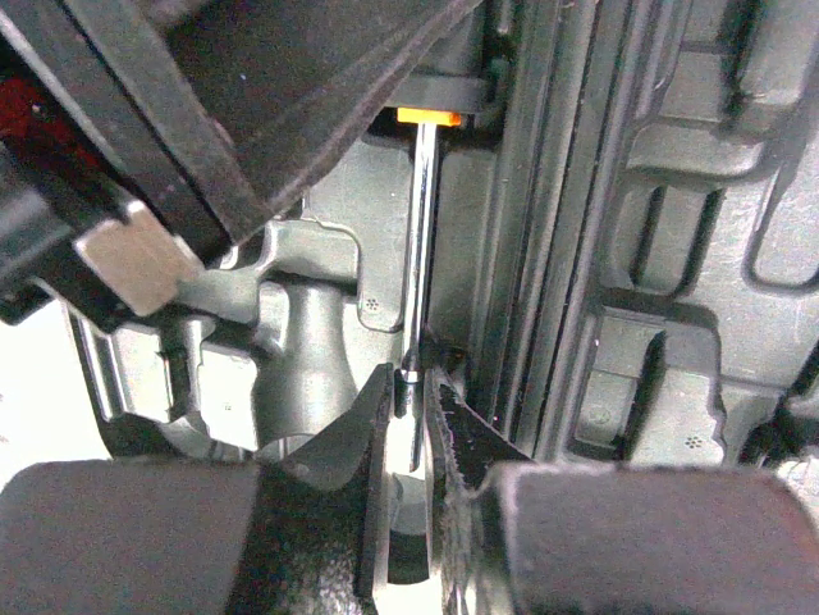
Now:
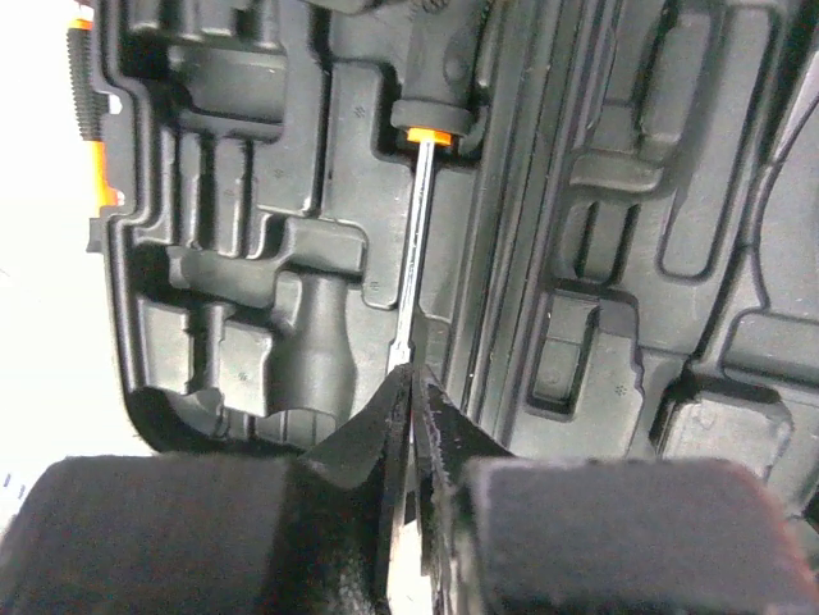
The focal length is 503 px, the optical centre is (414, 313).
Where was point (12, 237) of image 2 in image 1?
out of view
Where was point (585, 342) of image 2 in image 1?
[644, 377]
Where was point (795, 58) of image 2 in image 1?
out of view
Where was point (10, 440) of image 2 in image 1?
hidden
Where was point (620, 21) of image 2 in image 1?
out of view
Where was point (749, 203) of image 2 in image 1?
out of view
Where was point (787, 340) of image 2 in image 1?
out of view
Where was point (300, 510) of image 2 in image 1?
on the gripper
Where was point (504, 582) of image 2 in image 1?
on the gripper
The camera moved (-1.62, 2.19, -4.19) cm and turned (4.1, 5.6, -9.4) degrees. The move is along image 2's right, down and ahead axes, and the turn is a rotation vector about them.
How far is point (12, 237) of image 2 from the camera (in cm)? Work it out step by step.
In image 1: out of view, so can't triangulate
Depth ≈ 23.8 cm
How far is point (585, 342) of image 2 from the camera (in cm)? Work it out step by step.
In image 1: (644, 377)
Lens distortion: small
Without the rotation = (644, 377) rotated by (-4.1, -5.6, 9.4) degrees = (574, 443)
Disparity in y = 443 - 342 = 101 px
Pixels from centre = 443 - 313 = 130 px
Depth = (focal length * move down - pixels from centre * move ahead) / disparity = (503 * 2.19 - 130 * (-4.19)) / 101 = (1101.57 - (-544.7)) / 101 = 1646.27 / 101 = 16.3 cm
